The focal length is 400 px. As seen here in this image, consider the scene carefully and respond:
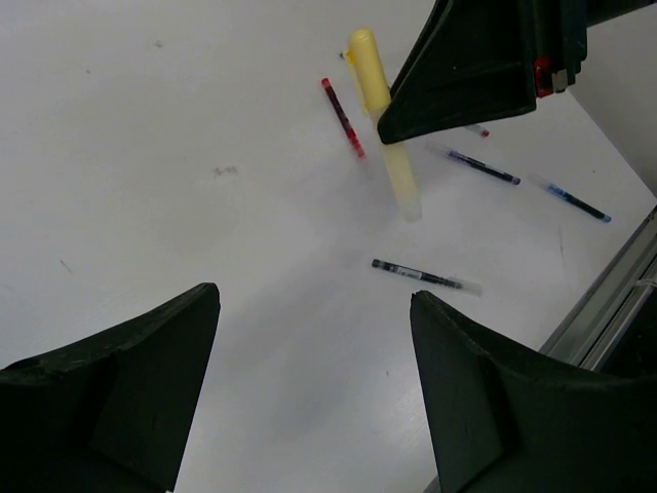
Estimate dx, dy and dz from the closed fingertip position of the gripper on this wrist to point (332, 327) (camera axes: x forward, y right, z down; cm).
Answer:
(26.9, 1.0, 6.3)

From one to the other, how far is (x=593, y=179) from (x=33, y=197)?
0.72 metres

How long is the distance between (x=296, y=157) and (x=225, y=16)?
20.3cm

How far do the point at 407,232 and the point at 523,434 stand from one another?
41.9cm

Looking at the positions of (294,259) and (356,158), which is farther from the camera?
(356,158)

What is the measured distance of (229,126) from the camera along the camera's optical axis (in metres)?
0.45

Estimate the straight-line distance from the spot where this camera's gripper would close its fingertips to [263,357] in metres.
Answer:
0.26

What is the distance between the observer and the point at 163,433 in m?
0.10

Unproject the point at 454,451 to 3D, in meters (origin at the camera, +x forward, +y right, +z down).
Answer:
(0.099, 0.031, 0.050)

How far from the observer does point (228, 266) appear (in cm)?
40.4

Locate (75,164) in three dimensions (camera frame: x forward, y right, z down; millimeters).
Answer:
(387, -245, -83)

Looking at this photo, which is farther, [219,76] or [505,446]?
[219,76]

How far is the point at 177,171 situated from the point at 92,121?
0.10 metres

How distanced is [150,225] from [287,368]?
193mm

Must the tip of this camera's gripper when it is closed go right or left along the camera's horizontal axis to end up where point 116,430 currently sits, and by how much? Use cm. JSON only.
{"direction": "left", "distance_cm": 3.6}

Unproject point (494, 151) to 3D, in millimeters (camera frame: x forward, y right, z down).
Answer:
(559, 231, -137)

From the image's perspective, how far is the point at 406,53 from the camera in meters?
0.56

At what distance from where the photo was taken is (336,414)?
39.4cm

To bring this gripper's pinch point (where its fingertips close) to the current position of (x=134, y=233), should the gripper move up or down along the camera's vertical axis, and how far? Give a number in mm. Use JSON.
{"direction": "up", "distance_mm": 33}

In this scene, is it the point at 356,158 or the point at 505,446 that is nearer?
the point at 505,446

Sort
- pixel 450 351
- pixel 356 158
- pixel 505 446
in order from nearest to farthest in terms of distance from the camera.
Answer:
pixel 505 446
pixel 450 351
pixel 356 158

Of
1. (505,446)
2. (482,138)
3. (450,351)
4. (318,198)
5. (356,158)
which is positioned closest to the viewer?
(505,446)

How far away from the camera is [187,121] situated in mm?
435

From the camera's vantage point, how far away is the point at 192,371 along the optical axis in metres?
0.12

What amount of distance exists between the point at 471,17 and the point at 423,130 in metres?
0.06

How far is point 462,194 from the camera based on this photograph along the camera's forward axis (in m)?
0.52

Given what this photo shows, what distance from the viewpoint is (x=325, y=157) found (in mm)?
474
